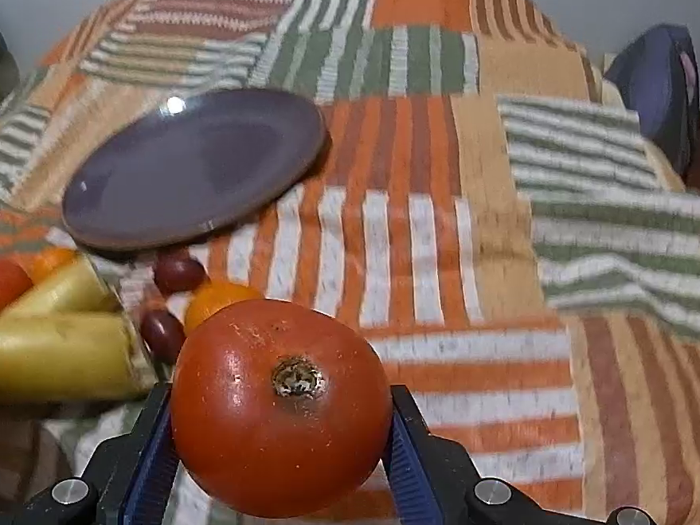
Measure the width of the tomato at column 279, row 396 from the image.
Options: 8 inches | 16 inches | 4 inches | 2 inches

2 inches

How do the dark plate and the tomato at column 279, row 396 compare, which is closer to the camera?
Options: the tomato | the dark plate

the tomato

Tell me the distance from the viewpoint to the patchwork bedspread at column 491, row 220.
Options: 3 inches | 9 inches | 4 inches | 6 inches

9 inches

